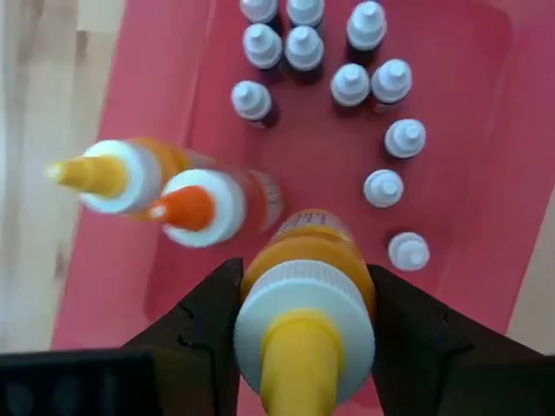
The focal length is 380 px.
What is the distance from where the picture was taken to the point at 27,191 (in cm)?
27.2

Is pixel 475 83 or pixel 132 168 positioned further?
pixel 475 83

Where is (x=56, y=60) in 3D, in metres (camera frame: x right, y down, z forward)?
(-0.164, -0.109, 0.272)

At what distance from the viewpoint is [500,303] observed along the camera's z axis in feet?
0.687

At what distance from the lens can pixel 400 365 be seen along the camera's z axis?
0.074m

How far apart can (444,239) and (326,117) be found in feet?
0.318

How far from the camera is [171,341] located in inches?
2.44

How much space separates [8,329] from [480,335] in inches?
12.51

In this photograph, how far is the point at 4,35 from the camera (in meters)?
0.280

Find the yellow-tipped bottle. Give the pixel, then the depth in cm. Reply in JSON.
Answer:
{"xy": [305, 318], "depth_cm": 7.1}

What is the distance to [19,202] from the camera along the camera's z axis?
272mm

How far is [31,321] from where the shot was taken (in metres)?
0.267

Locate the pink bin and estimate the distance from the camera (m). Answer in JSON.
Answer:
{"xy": [546, 139], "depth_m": 0.204}

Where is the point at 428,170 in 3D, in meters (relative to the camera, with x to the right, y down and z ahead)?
(0.085, -0.021, 0.212)

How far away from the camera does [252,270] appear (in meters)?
0.087

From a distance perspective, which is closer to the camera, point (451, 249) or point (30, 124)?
point (451, 249)

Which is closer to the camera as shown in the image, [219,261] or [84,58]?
[219,261]

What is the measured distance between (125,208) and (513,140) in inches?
7.93

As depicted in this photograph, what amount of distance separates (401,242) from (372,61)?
0.333ft
